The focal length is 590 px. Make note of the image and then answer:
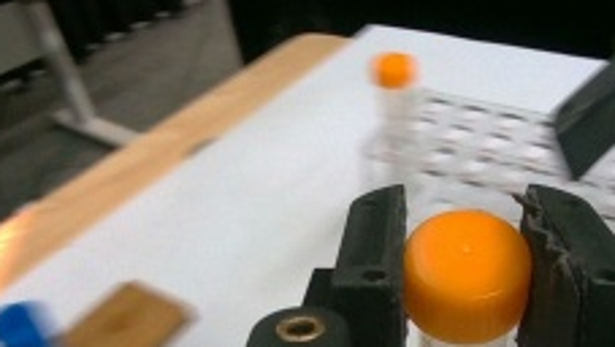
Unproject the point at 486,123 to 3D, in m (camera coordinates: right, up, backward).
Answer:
(0.106, 0.030, -0.338)

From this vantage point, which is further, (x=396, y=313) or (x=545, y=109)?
(x=545, y=109)

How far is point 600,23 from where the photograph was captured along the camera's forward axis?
3.139ft

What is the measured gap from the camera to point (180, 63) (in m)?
2.231

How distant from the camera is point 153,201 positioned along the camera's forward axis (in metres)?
0.450

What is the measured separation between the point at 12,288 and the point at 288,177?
19.0 cm

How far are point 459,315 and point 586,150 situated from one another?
5.04 inches

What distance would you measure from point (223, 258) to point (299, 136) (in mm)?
145

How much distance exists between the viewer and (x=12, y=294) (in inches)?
15.45

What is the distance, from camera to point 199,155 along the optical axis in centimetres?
49.5

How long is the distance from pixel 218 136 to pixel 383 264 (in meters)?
0.487

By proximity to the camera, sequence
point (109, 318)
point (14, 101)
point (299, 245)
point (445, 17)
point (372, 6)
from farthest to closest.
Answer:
point (14, 101) > point (372, 6) > point (445, 17) > point (299, 245) > point (109, 318)

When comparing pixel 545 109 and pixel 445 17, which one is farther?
pixel 445 17

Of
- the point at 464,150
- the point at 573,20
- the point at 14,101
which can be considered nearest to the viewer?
the point at 464,150

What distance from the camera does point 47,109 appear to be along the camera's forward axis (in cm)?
206.2

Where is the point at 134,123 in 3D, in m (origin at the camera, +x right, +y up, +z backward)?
(-0.511, 0.147, -1.911)

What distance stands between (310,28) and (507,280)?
1.592 m

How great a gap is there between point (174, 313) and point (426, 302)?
17.0cm

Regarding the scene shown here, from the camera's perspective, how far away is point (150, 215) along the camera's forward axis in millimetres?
438

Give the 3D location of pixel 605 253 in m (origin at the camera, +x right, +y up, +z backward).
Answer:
(0.038, -0.010, -0.070)

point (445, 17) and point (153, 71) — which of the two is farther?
point (153, 71)

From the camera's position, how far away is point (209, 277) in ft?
1.228

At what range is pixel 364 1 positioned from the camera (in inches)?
55.75
